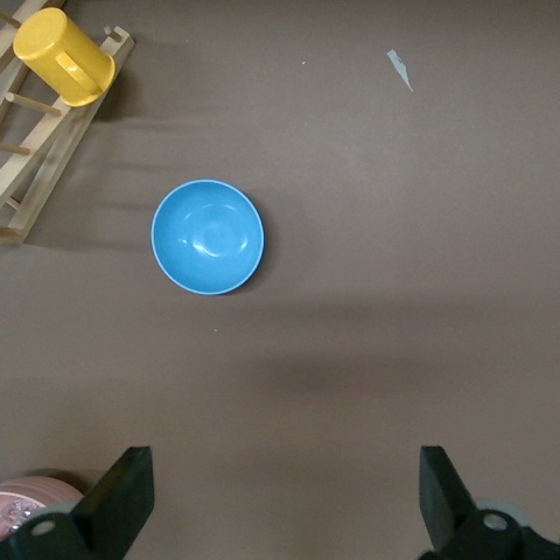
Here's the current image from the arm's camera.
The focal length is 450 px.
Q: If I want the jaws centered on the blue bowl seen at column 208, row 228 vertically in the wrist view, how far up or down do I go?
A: 98 mm up.
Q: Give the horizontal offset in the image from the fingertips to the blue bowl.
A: 126 mm left.
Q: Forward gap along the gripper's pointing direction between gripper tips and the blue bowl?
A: About 410 mm.
